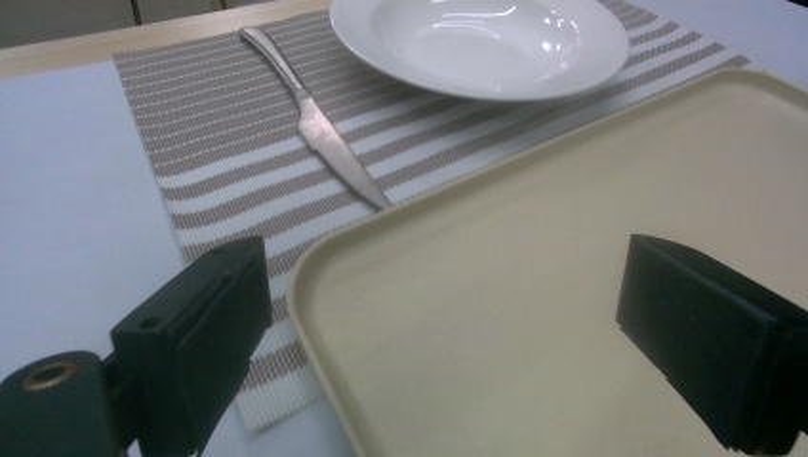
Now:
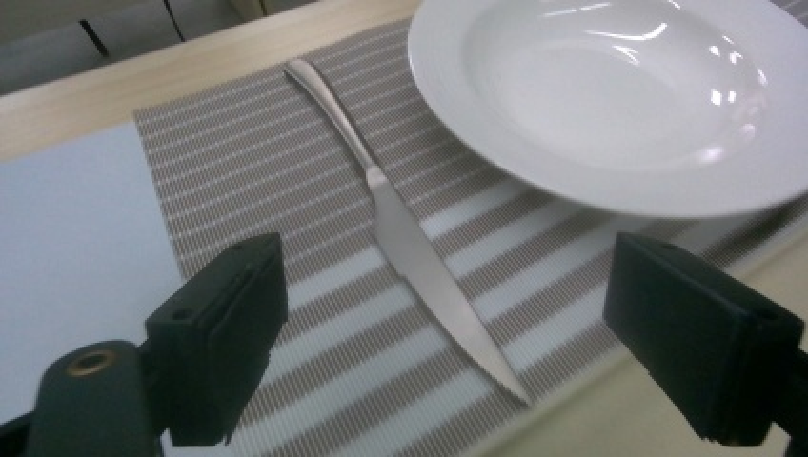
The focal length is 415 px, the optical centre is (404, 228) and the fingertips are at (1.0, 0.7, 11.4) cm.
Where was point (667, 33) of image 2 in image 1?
[516, 13]
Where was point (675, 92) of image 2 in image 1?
[522, 48]
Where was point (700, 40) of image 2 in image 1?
[537, 16]
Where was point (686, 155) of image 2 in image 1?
[525, 79]
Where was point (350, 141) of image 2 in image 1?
[286, 75]
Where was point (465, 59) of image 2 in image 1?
[374, 22]
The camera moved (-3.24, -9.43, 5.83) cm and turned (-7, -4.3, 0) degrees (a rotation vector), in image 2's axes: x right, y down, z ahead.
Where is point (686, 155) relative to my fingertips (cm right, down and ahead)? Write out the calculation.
Match in image 1: (525, 79)
Lens distortion: small
With the camera's turn undone = (525, 79) rotated by (7, 4.3, 0) degrees = (567, 14)
Disparity in y = 14 − 155 = -141 px
Pixels from centre = 14 − 228 = -214 px
Depth = (focal length × move down − pixels from centre × move ahead) ÷ disparity = (415 × (-9.43) − (-214) × 5.83) ÷ (-141) = (-3913.45 − (-1247.62)) ÷ (-141) = -2665.83 ÷ (-141) = 18.9 cm
Right of the camera ≈ 13.0 cm
Down from the camera ≈ -3.4 cm
Offset = (right, down, depth) − fingertips = (13.0, -3.4, 18.9) − (1.0, 0.7, 11.4) = (12.0, -4.1, 7.5) cm
Between the fingers? no
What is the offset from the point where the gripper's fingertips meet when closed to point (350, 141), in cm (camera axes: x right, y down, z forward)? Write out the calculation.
Match in image 1: (286, 75)
Lens distortion: small
With the camera's turn undone = (286, 75) rotated by (7, 4.3, 0) degrees = (314, 18)
Disparity in y = 18 − 141 = -123 px
Pixels from centre = 18 − 228 = -210 px
Depth = (focal length × move down − pixels from centre × move ahead) ÷ disparity = (415 × (-9.43) − (-210) × 5.83) ÷ (-123) = (-3913.45 − (-1224.3)) ÷ (-123) = -2689.15 ÷ (-123) = 21.9 cm
Right of the camera = (x − centre x) × depth ÷ focal length = (350 − 404) × 21.9 ÷ 415 = -2.8 cm
Down from the camera = (y − centre y) × depth ÷ focal length = (141 − 228) × 21.9 ÷ 415 = -4.6 cm
Offset = (right, down, depth) − fingertips = (-2.8, -4.6, 21.9) − (1.0, 0.7, 11.4) = (-3.8, -5.3, 10.5) cm
Between the fingers? no
